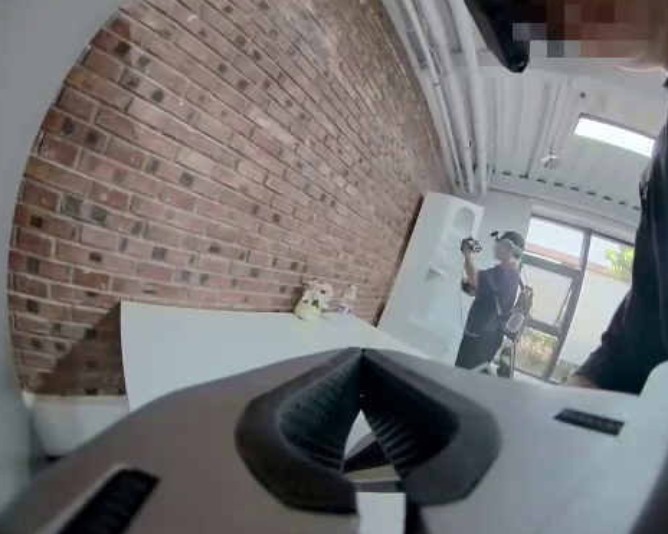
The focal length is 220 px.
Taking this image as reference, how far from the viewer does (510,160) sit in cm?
211.4

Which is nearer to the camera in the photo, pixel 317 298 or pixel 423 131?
pixel 317 298

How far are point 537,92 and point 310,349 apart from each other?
8.668ft

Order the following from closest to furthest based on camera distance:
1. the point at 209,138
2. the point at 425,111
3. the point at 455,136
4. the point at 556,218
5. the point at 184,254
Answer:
1. the point at 209,138
2. the point at 184,254
3. the point at 425,111
4. the point at 455,136
5. the point at 556,218

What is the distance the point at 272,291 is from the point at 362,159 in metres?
0.844

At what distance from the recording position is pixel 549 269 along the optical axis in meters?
2.264

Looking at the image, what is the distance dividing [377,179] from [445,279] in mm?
1500

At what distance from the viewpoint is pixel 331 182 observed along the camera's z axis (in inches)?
39.80

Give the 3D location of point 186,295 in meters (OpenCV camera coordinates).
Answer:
(-0.505, 0.105, 0.686)

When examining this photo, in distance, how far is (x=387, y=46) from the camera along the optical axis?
90.9 cm

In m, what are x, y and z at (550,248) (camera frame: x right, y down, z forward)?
(3.131, -0.205, 2.265)

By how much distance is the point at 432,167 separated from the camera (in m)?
2.005

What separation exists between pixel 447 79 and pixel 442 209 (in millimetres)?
1111

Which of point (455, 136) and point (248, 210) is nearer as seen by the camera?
point (248, 210)

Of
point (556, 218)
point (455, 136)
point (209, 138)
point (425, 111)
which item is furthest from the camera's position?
point (556, 218)

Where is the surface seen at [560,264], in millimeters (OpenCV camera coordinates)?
(3233, 38, 2169)

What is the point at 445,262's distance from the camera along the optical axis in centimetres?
203.7

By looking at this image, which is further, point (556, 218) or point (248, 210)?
point (556, 218)

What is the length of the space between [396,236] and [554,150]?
84.97 inches

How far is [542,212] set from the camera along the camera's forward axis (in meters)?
2.272

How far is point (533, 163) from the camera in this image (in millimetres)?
1900

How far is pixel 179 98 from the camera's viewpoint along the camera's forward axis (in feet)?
1.462

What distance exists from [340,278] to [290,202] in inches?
24.35
